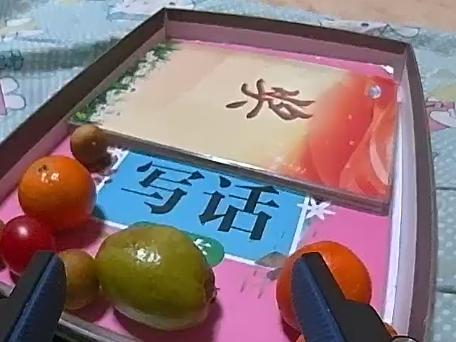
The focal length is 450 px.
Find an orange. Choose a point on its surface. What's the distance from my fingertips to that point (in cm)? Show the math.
Where the fingertips would meet: pixel (186, 268), depth ≈ 12.9 cm
Orange: pixel (55, 189), depth ≈ 20.9 cm
Ahead = object depth − fingertip depth = 20.9 − 12.9 = 8.0 cm
Right of the fingertips ≈ -6.2 cm
Down from the fingertips ≈ -1.5 cm
Distance = √(ahead² + right² + down²) = √(8.0² + (-6.2)² + (-1.5)²) = 10.2 cm
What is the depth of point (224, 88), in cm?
31.9
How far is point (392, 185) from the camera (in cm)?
23.3
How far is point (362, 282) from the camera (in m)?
0.156
